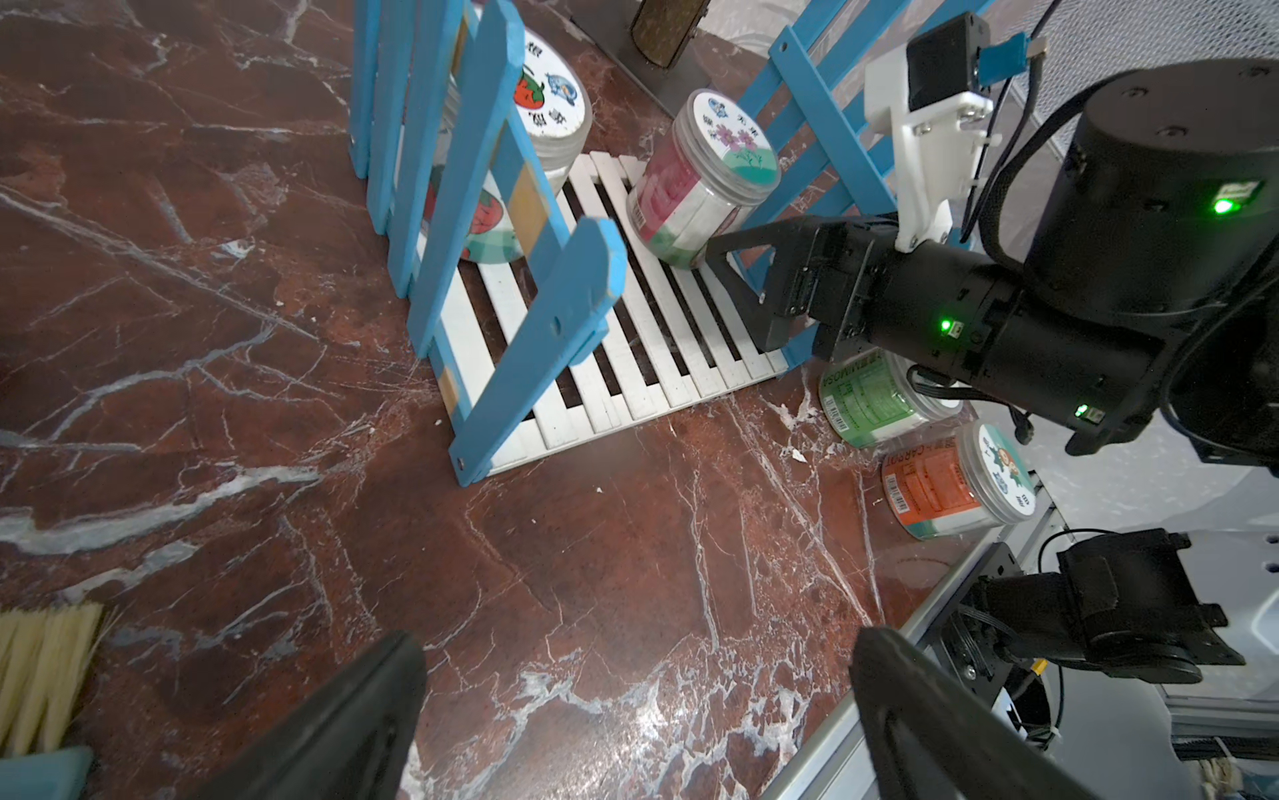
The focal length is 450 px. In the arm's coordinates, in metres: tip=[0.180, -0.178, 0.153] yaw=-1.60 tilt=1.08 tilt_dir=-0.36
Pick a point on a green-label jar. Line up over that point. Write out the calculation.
Green-label jar: at (872, 406)
Going straight down, the gripper lands at: (472, 661)
Gap right in the picture ~ 0.296 m
Gap up in the picture ~ 0.183 m
Picture right, in the arm's axes = (cos(yaw), sin(yaw)) = (cos(-1.60), sin(-1.60)) = (-0.029, -1.000)
Picture up, in the arm's axes = (-sin(yaw), cos(yaw)) = (1.000, -0.029)
Move = gap right * picture right + gap up * picture up = 0.296 * (-0.029, -1.000) + 0.183 * (1.000, -0.029) = (0.174, -0.301) m
New position = tip + move = (0.180, -0.178) + (0.174, -0.301) = (0.354, -0.479) m
Distance to move = sqrt(0.174**2 + (-0.301)**2) = 0.348 m
Already lined up (within 0.02 m)? 0.348 >= 0.02, so no
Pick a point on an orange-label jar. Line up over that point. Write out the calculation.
Orange-label jar: at (945, 485)
Going straight down, the gripper lands at: (472, 661)
Gap right in the picture ~ 0.358 m
Gap up in the picture ~ 0.123 m
Picture right, in the arm's axes = (cos(yaw), sin(yaw)) = (cos(-1.60), sin(-1.60)) = (-0.029, -1.000)
Picture up, in the arm's axes = (-sin(yaw), cos(yaw)) = (1.000, -0.029)
Move = gap right * picture right + gap up * picture up = 0.358 * (-0.029, -1.000) + 0.123 * (1.000, -0.029) = (0.113, -0.362) m
New position = tip + move = (0.180, -0.178) + (0.113, -0.362) = (0.293, -0.540) m
Distance to move = sqrt(0.113**2 + (-0.362)**2) = 0.379 m
Already lined up (within 0.02 m)? 0.379 >= 0.02, so no
